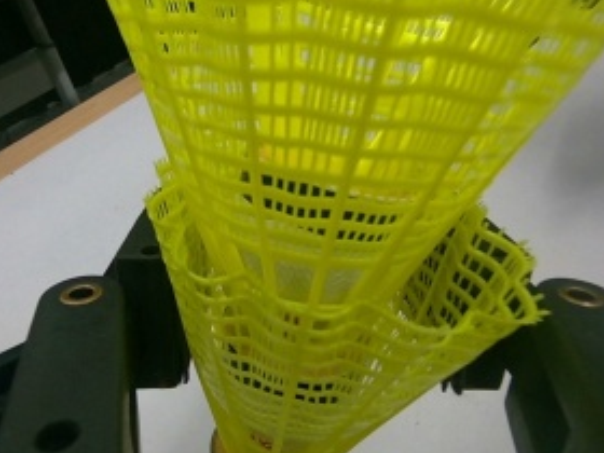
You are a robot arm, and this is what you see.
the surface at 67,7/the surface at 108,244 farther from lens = surface at 67,7
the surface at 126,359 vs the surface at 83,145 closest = surface at 126,359
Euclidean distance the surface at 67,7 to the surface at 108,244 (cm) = 221
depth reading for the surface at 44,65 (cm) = 165
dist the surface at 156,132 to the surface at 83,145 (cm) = 7
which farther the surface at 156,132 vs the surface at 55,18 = surface at 55,18
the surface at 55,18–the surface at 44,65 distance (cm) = 49
